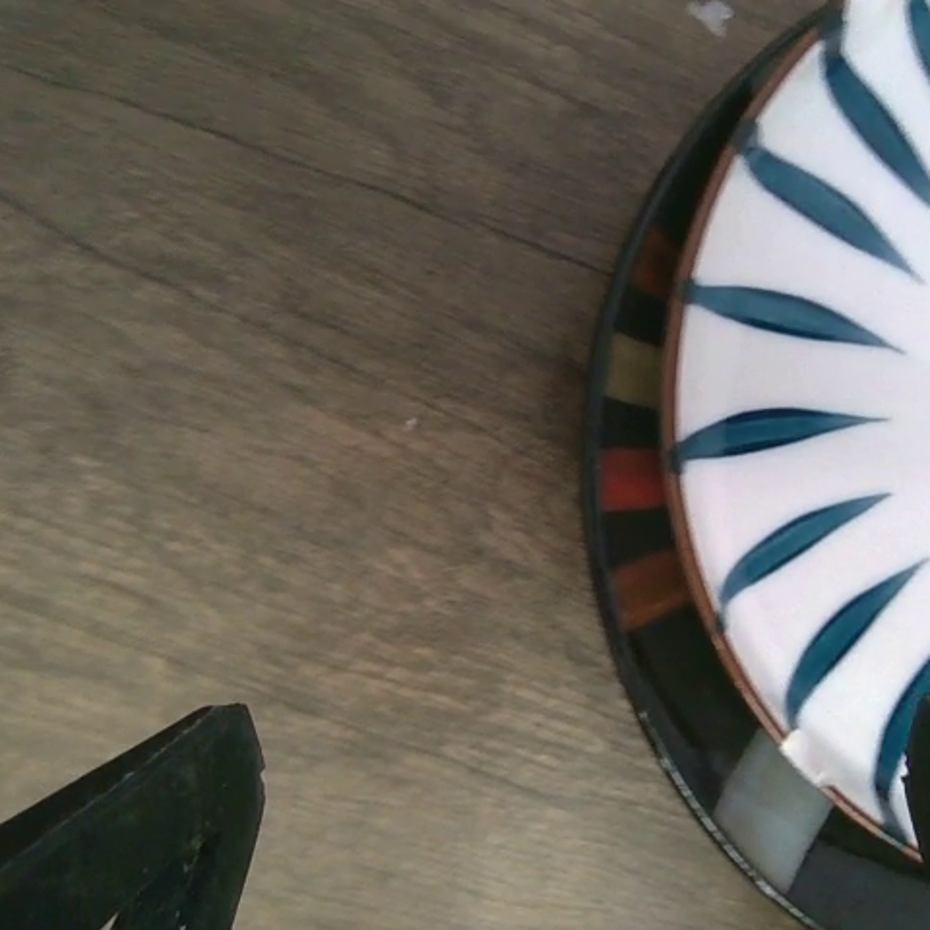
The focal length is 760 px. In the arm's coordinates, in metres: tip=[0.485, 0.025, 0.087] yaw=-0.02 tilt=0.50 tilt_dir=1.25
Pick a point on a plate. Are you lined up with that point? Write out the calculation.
Plate: pixel (927, 407)
Going straight down, the gripper lands at: (532, 645)
Gap right in the picture ≈ 0.081 m
Gap up in the picture ≈ 0.051 m
Picture right, in the arm's axes = (cos(yaw), sin(yaw)) = (cos(-0.02), sin(-0.02)) = (1.000, -0.020)
Picture up, in the arm's axes = (-sin(yaw), cos(yaw)) = (0.020, 1.000)
Move = gap right × picture right + gap up × picture up = 0.081 × (1.000, -0.020) + 0.051 × (0.020, 1.000) = (0.082, 0.049) m
Target = tip + move = (0.485, 0.025) + (0.082, 0.049) = (0.567, 0.074) m
Length of the move = √(0.082² + 0.049²) = 0.096 m
Lined up (within 0.02 m)? 0.096 ≥ 0.02, so no
